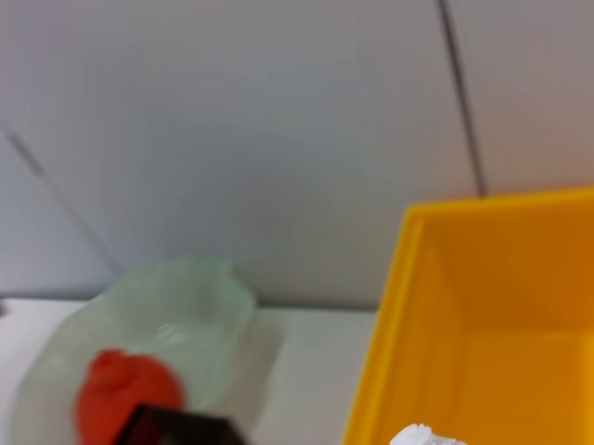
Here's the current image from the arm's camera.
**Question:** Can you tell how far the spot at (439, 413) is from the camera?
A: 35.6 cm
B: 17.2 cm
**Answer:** A

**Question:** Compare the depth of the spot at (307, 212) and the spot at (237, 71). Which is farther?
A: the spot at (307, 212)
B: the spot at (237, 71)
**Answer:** A

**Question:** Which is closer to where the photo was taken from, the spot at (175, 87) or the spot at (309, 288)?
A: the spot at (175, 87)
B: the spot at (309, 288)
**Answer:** A

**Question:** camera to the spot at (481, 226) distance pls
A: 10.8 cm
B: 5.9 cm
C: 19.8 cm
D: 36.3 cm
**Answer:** D

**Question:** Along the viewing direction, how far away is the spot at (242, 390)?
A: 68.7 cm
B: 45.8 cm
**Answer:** B

